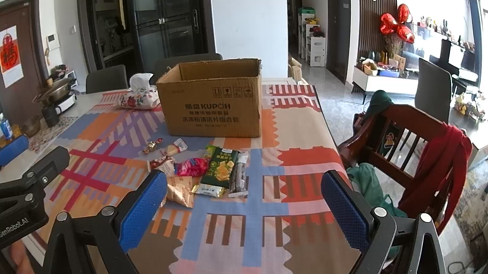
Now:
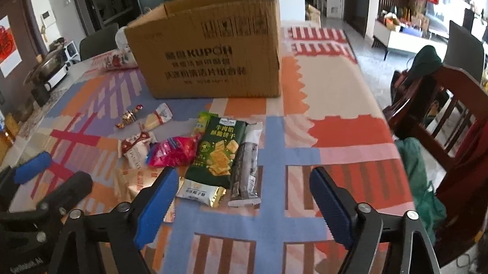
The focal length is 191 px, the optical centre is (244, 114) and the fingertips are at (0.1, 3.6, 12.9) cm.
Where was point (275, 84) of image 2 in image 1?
[257, 129]
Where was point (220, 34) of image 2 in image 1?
[223, 96]
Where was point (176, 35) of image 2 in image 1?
[194, 94]
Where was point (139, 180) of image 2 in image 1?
[173, 182]
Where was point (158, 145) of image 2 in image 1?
[181, 163]
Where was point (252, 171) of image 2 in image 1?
[242, 177]
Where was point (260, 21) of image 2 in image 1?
[248, 90]
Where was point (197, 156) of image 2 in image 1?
[208, 169]
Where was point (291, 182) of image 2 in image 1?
[266, 184]
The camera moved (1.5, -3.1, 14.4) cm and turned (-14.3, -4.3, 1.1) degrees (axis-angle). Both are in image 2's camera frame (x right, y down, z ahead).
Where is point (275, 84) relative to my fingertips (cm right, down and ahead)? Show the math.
Same point in image 1: (257, 129)
Lens distortion: small
Without the rotation = (257, 129) rotated by (14.3, 4.3, -1.1) degrees = (272, 80)
Parallax in y = 80 - 84 = -4 px, too small to triangulate
Depth by eye ≈ 26.7 cm
Right of the camera = (x - centre x) * depth / focal length = (275 - 244) * 26.7 / 191 = 4.3 cm
Down from the camera = (y - centre y) * depth / focal length = (84 - 114) * 26.7 / 191 = -4.2 cm
Offset = (right, down, depth) - fingertips = (4.3, -4.2, 26.7) - (0.1, 3.6, 12.9) = (4.2, -7.8, 13.8) cm
Is that point where the fingertips would close? no
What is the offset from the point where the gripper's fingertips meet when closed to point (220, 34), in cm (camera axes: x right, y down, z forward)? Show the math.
Same point in image 1: (223, 96)
Lens distortion: too large to triangulate
Depth by eye ≈ 22.1 cm
Right of the camera ≈ -2.9 cm
Down from the camera ≈ -9.9 cm
Offset = (right, down, depth) - fingertips = (-2.9, -9.9, 22.1) - (0.1, 3.6, 12.9) = (-3.0, -13.5, 9.2) cm
Is that point where the fingertips would close? no
